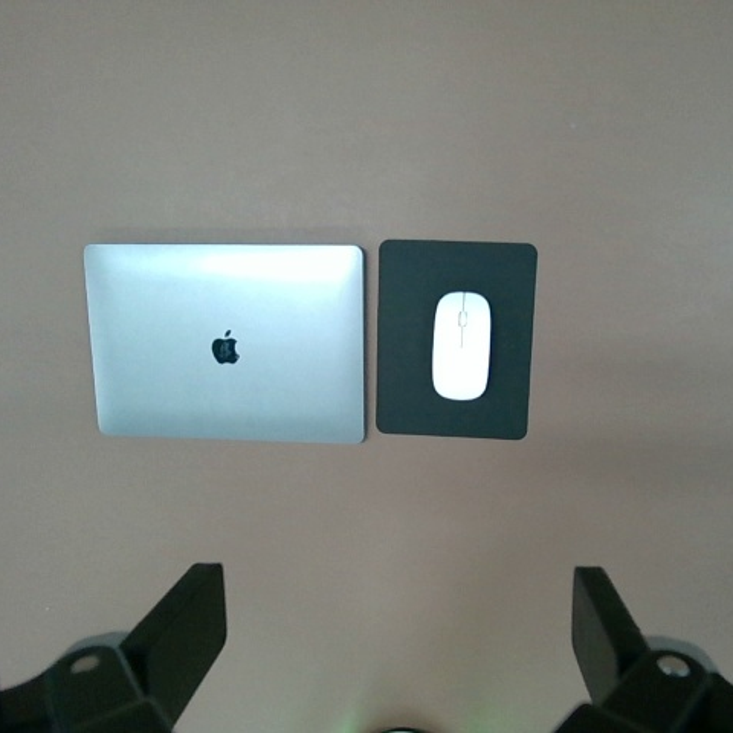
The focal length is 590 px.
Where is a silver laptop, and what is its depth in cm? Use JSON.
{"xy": [228, 342], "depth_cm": 63.6}
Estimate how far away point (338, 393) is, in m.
0.638
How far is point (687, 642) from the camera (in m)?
0.670
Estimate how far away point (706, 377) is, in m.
0.620
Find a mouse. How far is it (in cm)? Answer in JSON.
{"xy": [463, 316], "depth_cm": 61.0}
